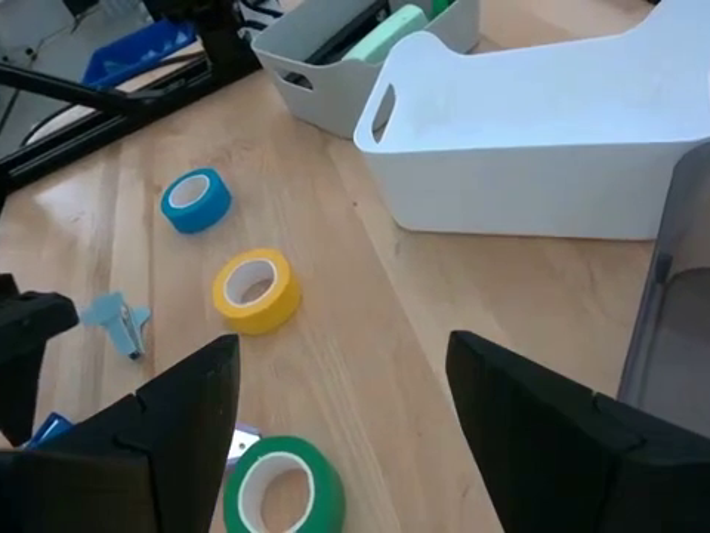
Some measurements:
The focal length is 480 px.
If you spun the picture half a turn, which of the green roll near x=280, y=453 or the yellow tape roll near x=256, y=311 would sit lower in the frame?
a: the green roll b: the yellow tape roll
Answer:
b: the yellow tape roll
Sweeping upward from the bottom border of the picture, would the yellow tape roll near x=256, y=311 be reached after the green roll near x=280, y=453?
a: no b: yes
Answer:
b: yes
